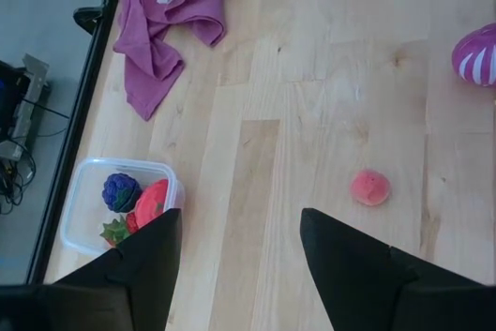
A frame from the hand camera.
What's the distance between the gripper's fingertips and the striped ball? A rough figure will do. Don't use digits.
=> Twenty-five centimetres.
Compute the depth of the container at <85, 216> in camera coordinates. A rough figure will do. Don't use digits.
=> Forty-two centimetres.
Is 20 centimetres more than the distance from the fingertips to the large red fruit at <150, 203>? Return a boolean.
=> False
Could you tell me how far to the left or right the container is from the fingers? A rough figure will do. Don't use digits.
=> Left: nineteen centimetres.
